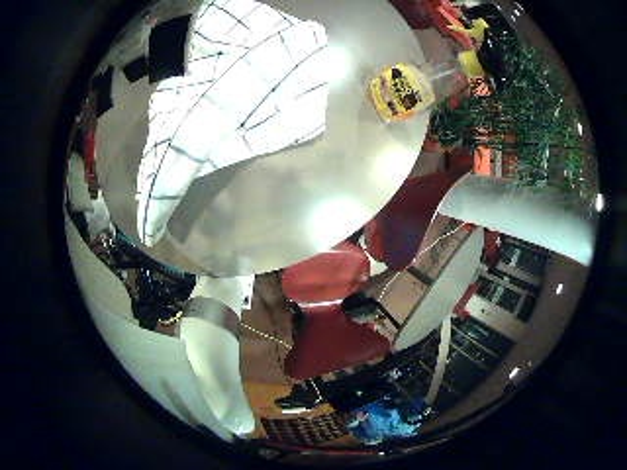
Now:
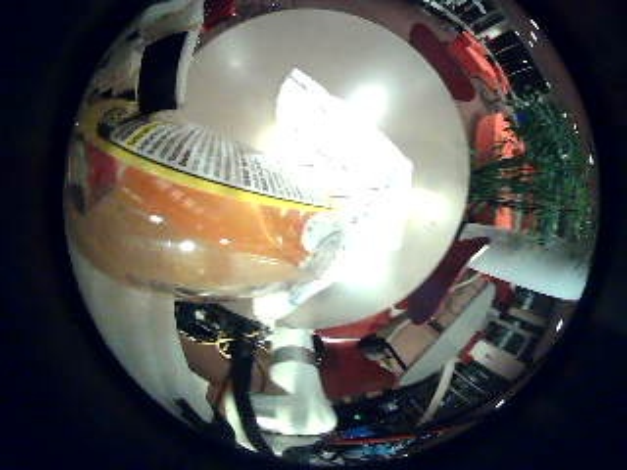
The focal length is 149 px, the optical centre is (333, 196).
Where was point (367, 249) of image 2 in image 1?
[272, 132]
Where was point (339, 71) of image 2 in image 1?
out of view
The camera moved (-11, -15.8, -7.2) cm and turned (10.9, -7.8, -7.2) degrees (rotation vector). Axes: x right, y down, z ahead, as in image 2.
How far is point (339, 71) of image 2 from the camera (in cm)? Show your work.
Match in image 1: out of view, so can't triangulate
Depth ≈ 29.2 cm
